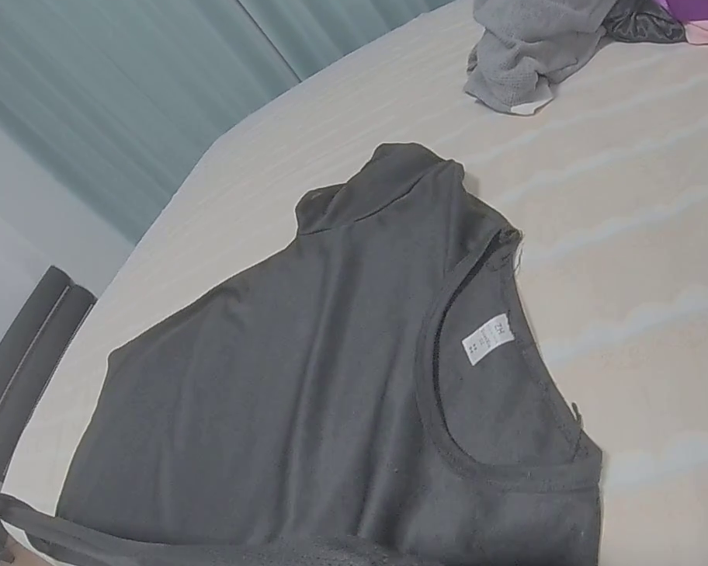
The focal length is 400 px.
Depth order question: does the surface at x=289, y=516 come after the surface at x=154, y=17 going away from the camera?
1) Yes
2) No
2)
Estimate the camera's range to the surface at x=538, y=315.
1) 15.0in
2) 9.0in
2)
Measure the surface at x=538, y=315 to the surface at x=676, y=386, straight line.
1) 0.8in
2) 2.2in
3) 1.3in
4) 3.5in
4)
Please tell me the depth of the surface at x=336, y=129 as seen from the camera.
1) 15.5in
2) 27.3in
2)
